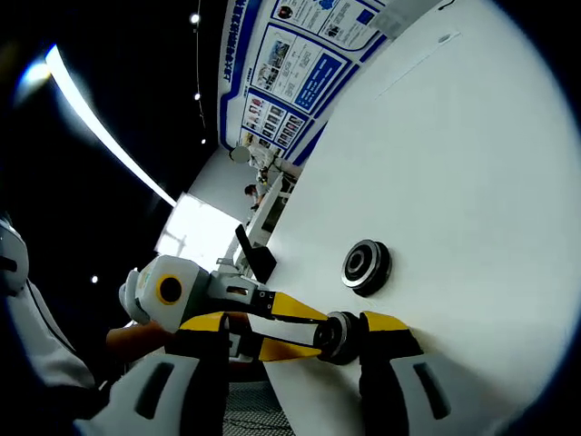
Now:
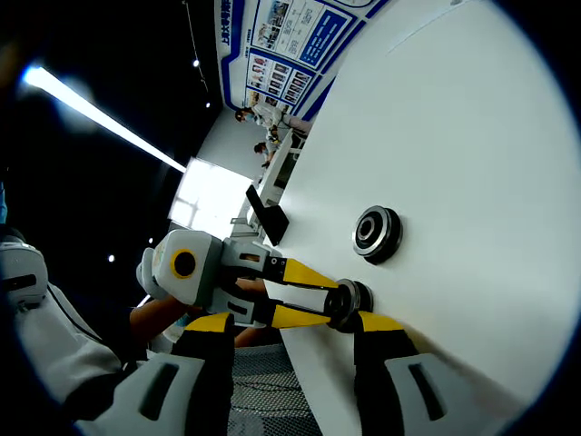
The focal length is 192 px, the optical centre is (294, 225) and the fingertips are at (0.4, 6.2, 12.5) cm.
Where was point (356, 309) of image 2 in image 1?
[347, 340]
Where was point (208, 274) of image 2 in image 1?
[193, 305]
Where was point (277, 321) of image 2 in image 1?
[264, 354]
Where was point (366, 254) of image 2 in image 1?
[355, 286]
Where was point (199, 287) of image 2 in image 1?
[183, 315]
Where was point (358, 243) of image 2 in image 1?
[347, 276]
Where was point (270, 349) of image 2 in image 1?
[253, 385]
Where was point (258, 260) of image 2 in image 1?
[245, 293]
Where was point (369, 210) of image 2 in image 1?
[358, 244]
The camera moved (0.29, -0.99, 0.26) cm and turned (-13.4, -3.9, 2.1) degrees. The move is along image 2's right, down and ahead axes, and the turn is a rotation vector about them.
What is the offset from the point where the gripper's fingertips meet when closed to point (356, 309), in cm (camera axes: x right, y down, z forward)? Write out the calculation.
Match in image 1: (347, 340)
Lens distortion: too large to triangulate
Depth by eye ≈ 12.1 cm
Right of the camera ≈ 4.4 cm
Down from the camera ≈ 5.9 cm
From the fingertips = (right, down, depth) − fingertips = (4.4, 5.9, 12.1) − (0.4, 6.2, 12.5) = (4.0, -0.3, -0.4) cm
If I closed now, would that point be between the fingertips? maybe
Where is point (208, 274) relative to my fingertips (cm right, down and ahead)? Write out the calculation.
Match in image 1: (193, 305)
Lens distortion: too large to triangulate
Depth by eye ≈ 15.9 cm
Right of the camera ≈ -7.9 cm
Down from the camera ≈ 4.5 cm
From the fingertips = (right, down, depth) − fingertips = (-7.9, 4.5, 15.9) − (0.4, 6.2, 12.5) = (-8.3, -1.7, 3.4) cm
If I closed now, would that point be between the fingertips? no
